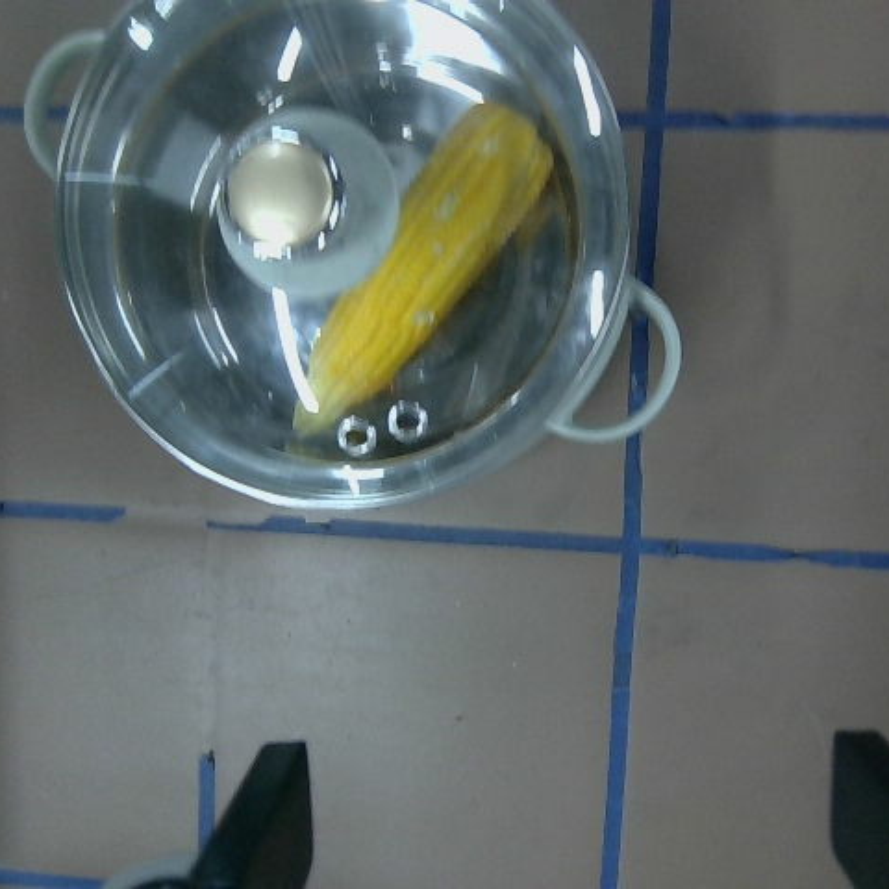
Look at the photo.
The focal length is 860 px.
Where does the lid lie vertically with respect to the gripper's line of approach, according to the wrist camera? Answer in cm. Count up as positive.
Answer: +11.5
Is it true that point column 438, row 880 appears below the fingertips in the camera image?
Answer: yes
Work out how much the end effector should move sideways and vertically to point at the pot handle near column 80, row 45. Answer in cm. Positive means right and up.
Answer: -19.7, +20.7
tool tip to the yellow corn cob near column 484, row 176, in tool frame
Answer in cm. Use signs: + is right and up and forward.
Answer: -2.1, +15.2, +24.7
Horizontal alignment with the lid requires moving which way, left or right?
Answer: left
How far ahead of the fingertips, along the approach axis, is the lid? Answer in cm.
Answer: 15.8
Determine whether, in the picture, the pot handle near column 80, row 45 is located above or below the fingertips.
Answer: above
